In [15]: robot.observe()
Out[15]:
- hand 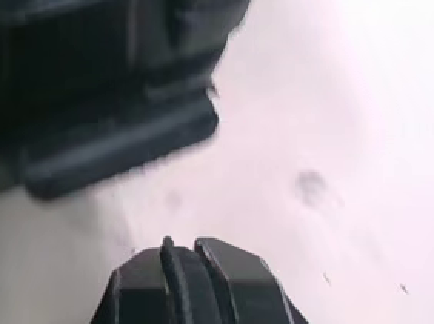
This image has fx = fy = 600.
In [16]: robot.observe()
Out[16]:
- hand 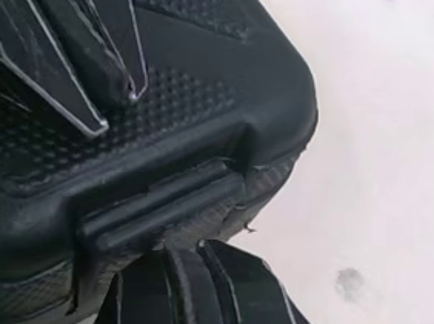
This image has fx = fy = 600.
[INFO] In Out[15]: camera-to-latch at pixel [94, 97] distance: 76 millimetres
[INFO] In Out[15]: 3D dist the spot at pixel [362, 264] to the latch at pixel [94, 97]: 79 millimetres
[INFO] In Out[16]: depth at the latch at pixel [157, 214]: 90 millimetres
